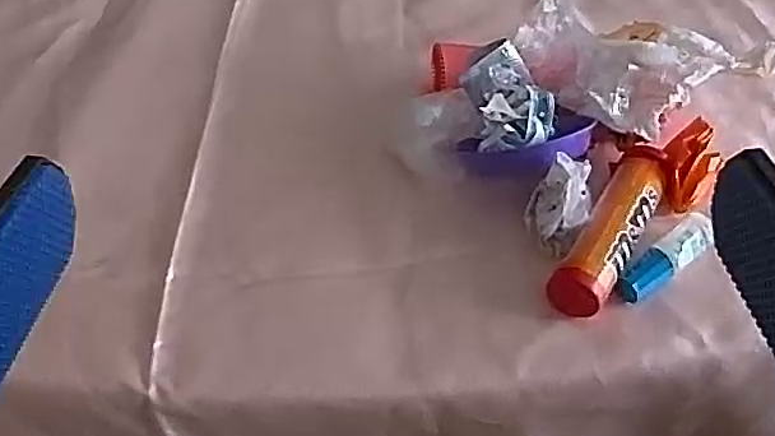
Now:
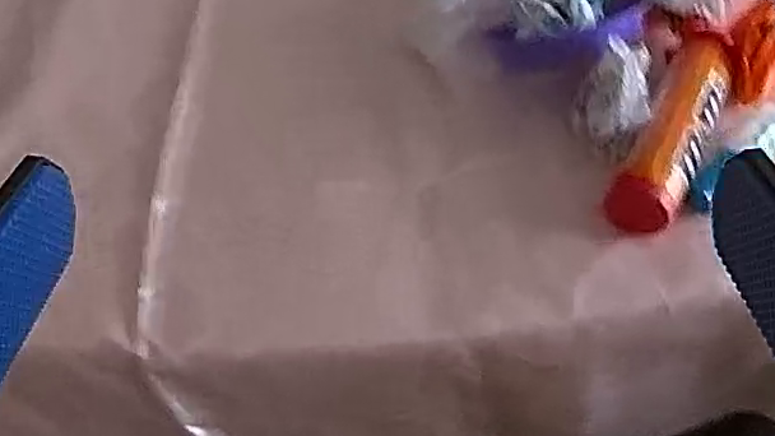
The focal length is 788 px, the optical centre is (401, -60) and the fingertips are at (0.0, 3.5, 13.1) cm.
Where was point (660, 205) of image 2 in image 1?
[592, 293]
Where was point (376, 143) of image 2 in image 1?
[359, 229]
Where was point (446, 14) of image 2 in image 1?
[423, 127]
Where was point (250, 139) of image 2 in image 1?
[251, 222]
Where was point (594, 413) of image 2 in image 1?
out of view
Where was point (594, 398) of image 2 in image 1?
out of view
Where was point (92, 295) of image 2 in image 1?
[112, 344]
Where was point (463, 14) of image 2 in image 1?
[437, 128]
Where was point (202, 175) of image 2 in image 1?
[209, 249]
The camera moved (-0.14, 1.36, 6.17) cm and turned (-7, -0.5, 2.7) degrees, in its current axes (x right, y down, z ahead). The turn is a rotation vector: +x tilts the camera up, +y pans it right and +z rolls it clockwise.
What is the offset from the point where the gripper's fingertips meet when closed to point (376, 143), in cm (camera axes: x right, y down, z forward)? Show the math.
Match in image 1: (359, 229)
Lens distortion: too large to triangulate
Depth ≈ 32.0 cm
Right of the camera ≈ -1.0 cm
Down from the camera ≈ 8.4 cm
Offset = (right, down, depth) - fingertips = (-1.0, 8.4, 32.0) - (0.0, 3.5, 13.1) = (-1.0, 4.9, 18.9) cm
Would closing now pinch that exact spot? no
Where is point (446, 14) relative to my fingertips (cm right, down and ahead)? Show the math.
Match in image 1: (423, 127)
Lens distortion: too large to triangulate
Depth ≈ 34.8 cm
Right of the camera = (x - centre x) * depth / focal length = (446 - 401) * 34.8 / 788 = 2.0 cm
Down from the camera = (y - centre y) * depth / focal length = (14 - (-60)) * 34.8 / 788 = 3.3 cm
Offset = (right, down, depth) - fingertips = (2.0, 3.3, 34.8) - (0.0, 3.5, 13.1) = (2.0, -0.2, 21.7) cm
Would closing now pinch that exact spot? no
